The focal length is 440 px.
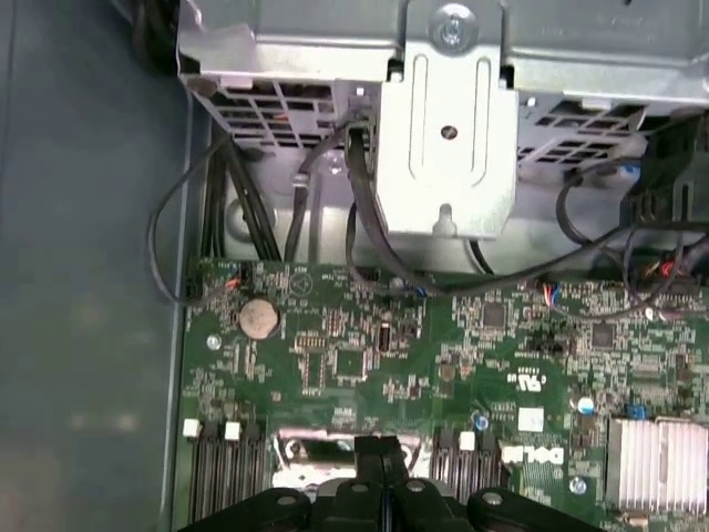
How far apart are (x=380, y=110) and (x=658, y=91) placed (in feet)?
0.325

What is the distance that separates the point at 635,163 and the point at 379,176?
0.147m

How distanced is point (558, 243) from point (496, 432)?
109mm

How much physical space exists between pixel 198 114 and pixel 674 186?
218mm

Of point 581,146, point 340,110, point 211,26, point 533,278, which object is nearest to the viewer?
point 211,26

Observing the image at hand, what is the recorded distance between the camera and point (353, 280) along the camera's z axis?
23.1cm

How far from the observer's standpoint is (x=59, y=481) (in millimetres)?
142

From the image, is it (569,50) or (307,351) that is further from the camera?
(307,351)

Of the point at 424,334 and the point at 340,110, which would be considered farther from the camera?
the point at 424,334

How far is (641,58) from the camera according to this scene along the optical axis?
15.2 centimetres

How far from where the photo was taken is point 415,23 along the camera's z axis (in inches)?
6.00

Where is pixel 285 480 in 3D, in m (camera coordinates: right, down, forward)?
(-0.035, 0.108, 0.225)

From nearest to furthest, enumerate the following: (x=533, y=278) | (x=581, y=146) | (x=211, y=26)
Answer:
(x=211, y=26) < (x=581, y=146) < (x=533, y=278)

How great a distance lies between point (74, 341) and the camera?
147 millimetres

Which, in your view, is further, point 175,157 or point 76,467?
point 175,157

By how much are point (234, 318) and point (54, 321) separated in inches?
3.85

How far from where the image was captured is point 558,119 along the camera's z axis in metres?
0.178

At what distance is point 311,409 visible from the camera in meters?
0.230

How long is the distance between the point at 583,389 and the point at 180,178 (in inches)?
9.22

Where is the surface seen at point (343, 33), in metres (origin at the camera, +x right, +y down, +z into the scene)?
(-0.003, -0.083, 0.153)

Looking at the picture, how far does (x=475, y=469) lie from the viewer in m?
0.224

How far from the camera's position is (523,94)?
0.157 meters

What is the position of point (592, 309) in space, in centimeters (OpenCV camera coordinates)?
(12.7, 2.1, 23.1)
